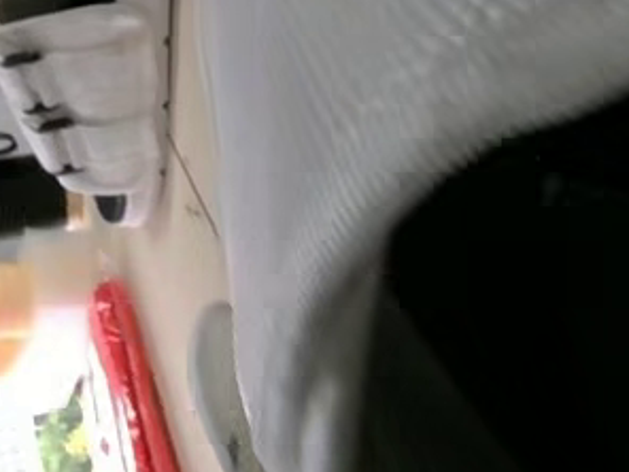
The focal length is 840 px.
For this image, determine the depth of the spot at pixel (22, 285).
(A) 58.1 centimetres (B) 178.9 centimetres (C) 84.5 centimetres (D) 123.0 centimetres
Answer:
(A) 58.1 centimetres
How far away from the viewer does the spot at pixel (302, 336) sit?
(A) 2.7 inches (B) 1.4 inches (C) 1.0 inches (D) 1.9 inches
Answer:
(A) 2.7 inches
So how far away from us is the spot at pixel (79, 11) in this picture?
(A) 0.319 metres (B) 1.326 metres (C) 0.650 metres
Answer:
(A) 0.319 metres
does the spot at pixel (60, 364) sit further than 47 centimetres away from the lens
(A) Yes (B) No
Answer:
(A) Yes
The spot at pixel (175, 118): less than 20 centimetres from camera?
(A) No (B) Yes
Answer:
(A) No
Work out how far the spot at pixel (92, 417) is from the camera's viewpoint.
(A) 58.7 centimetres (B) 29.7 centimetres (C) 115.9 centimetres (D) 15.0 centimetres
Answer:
(A) 58.7 centimetres
